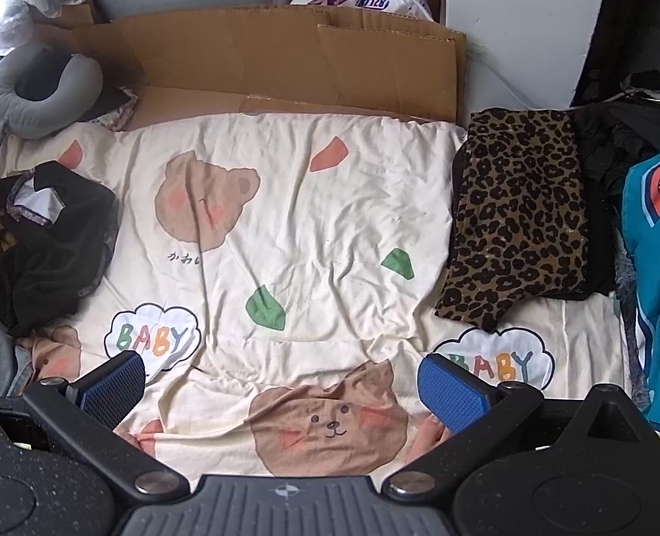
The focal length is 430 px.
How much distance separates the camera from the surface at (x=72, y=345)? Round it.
26 in.

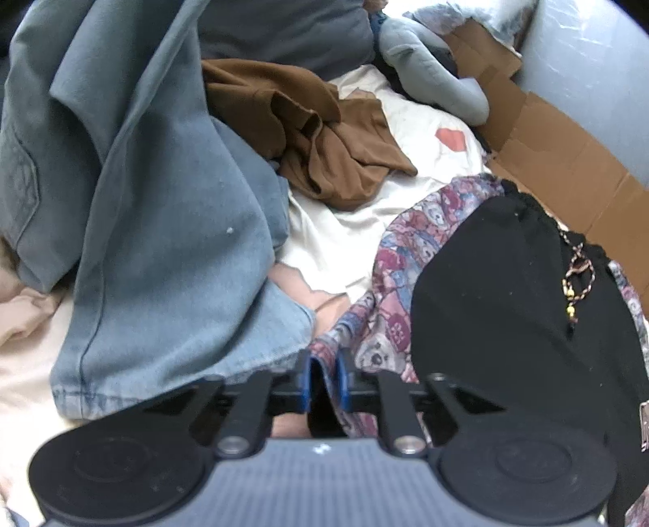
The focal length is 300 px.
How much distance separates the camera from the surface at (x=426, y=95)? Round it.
18 in.

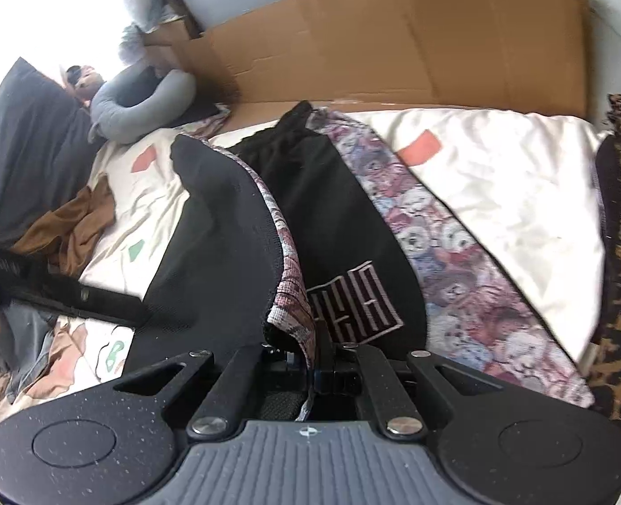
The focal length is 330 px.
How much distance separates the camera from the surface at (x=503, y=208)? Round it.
11 in.

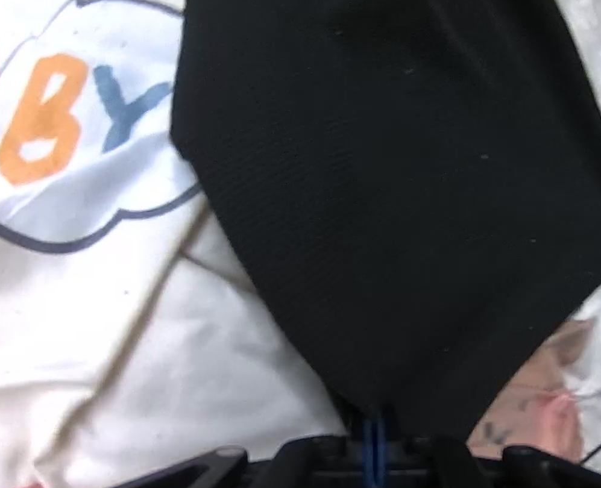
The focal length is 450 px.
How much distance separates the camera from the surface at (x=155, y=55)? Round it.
6 in.

